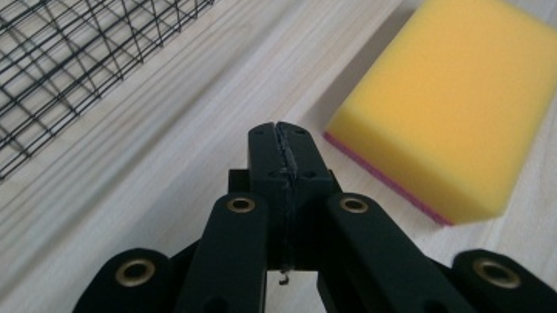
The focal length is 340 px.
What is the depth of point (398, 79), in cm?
14.0
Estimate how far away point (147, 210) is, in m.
0.142
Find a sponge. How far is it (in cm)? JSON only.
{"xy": [451, 97], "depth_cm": 13.9}
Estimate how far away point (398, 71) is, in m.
0.142
